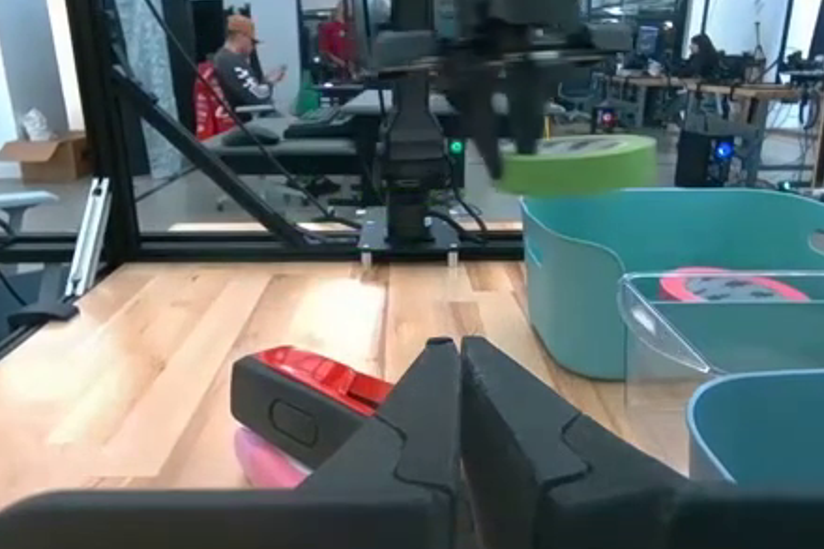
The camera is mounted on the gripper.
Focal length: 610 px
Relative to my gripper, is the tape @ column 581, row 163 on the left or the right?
right
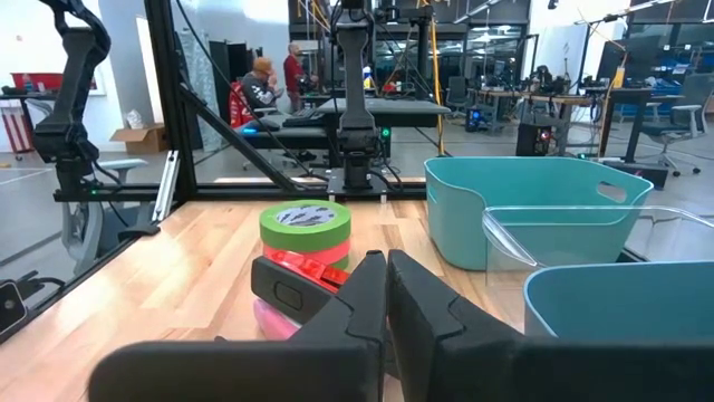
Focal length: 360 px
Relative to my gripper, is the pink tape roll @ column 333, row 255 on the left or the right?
left
